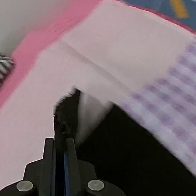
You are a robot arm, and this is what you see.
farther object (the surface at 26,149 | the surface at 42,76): The surface at 42,76.
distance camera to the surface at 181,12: 322 millimetres.
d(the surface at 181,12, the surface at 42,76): 291 millimetres.
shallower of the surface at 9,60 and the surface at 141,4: The surface at 141,4.
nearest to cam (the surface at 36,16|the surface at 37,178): The surface at 37,178.
